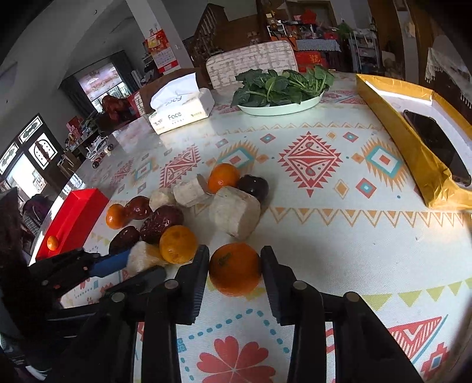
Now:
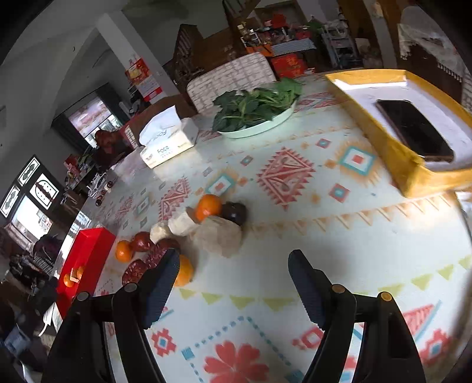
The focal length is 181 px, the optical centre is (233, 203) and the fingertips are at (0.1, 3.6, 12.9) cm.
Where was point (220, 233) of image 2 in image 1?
[238, 207]
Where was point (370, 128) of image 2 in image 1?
[399, 133]
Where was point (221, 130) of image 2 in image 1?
[241, 104]
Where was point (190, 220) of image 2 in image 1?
[200, 190]
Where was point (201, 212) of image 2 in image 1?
[214, 181]
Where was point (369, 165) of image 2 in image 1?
[395, 168]
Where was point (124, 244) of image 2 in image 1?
[116, 208]
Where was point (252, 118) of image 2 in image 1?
[278, 98]
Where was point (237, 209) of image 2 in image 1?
[256, 185]
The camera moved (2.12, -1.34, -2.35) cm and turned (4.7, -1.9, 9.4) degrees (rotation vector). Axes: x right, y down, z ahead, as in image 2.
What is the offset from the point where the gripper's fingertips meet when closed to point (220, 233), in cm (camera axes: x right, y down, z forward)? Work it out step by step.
In image 1: (238, 207)
Lens distortion: small
Without the rotation = (238, 207) rotated by (-4.7, 1.9, -9.4) degrees = (246, 220)
Parallax in x = 246 − 220 = 26 px
Pixels from centre = 246 − 233 = 13 px
Depth = (focal length × move right − pixels from centre × move ahead) ÷ parallax = (181 × 2.12 − 13 × (-2.35)) ÷ 26 = (383.72 − (-30.55)) ÷ 26 = 414.27 ÷ 26 = 15.9 cm
Right of the camera = (x − centre x) × depth ÷ focal length = (220 − 233) × 15.9 ÷ 181 = -1.1 cm
Down from the camera = (y − centre y) × depth ÷ focal length = (233 − 203) × 15.9 ÷ 181 = 2.6 cm
Offset = (right, down, depth) − fingertips = (-1.1, 2.6, 15.9) − (0.1, 3.6, 12.9) = (-1.2, -1.0, 3.0) cm
Between the fingers? no
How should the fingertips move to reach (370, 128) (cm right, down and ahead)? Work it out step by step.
In image 1: (399, 133)
Lens distortion: too large to triangulate
Depth by eye ≈ 15.2 cm
Right of the camera ≈ 16.0 cm
Down from the camera ≈ -8.8 cm
Offset = (right, down, depth) − fingertips = (16.0, -8.8, 15.2) − (0.1, 3.6, 12.9) = (15.9, -12.4, 2.3) cm
Between the fingers? no
